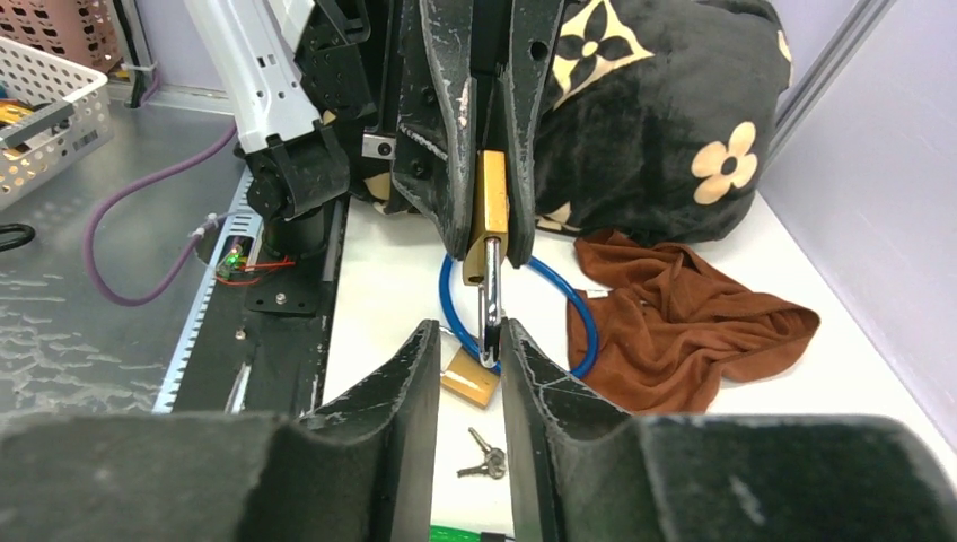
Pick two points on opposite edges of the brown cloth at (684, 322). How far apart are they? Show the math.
True span ≈ 26.5 cm
Endpoints: (596, 322), (818, 322)
Span in the image = 818 - 596 = 222 px
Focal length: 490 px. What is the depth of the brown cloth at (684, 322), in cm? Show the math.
Depth = focal length * true span / span in the image = 490 * 26.5 / 222 = 58.5 cm
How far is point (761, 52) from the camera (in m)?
0.62
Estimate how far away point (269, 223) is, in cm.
49.8
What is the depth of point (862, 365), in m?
0.62
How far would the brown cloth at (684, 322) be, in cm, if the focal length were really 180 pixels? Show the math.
Depth = focal length * true span / span in the image = 180 * 26.5 / 222 = 21.5 cm
